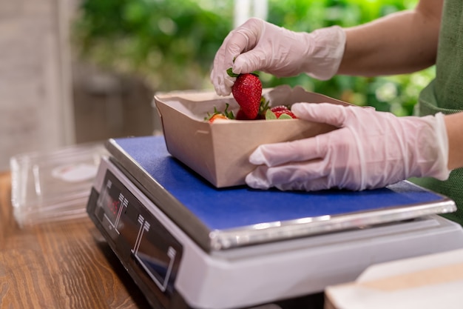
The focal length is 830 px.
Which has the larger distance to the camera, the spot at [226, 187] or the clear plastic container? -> The clear plastic container
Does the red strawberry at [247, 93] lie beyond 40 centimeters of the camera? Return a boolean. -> True
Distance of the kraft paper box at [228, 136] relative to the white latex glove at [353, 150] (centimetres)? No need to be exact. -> 11 centimeters
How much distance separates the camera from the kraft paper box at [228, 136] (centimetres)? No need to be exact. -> 72 centimeters
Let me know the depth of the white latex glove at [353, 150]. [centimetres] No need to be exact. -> 72 centimeters
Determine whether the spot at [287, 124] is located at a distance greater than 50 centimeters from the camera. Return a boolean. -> True
